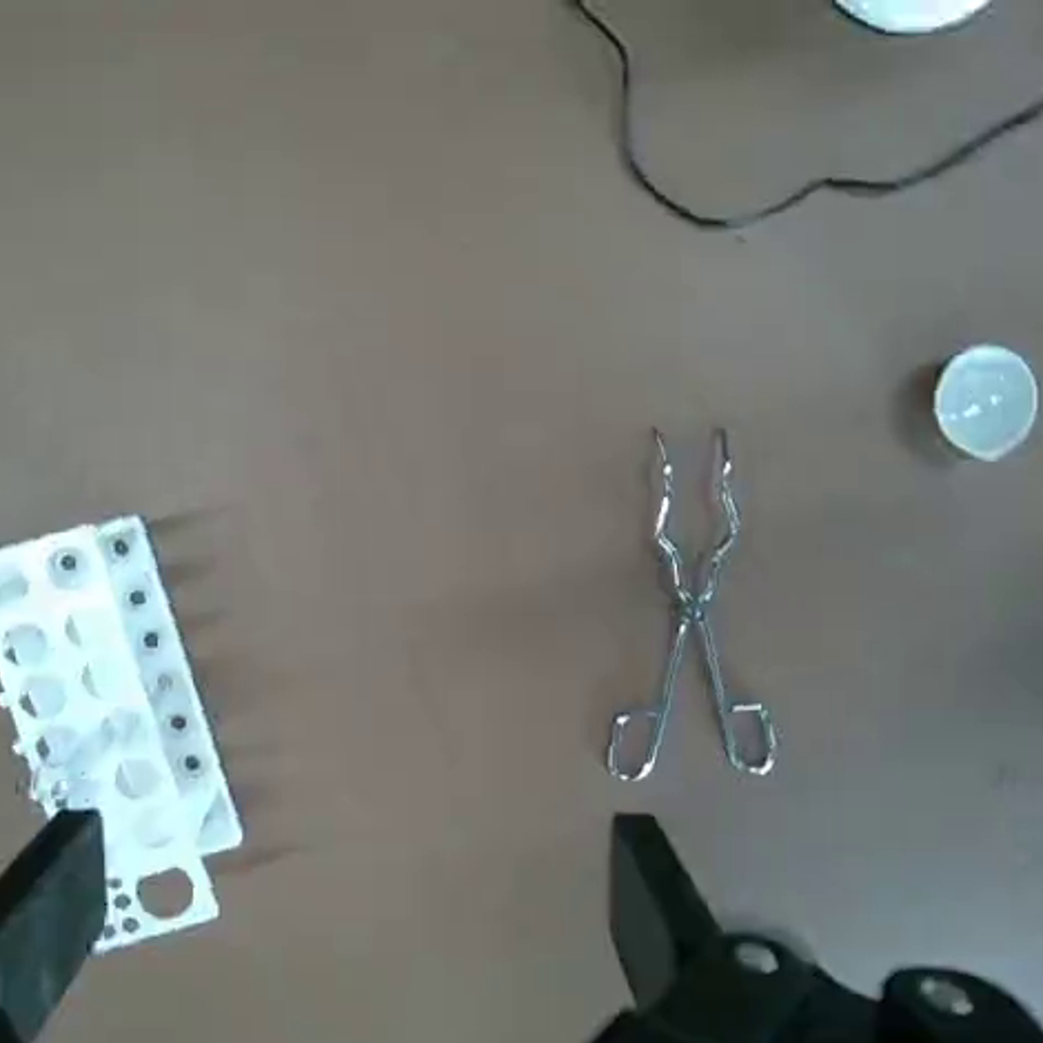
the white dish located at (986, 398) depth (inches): 21
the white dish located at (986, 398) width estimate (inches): 3
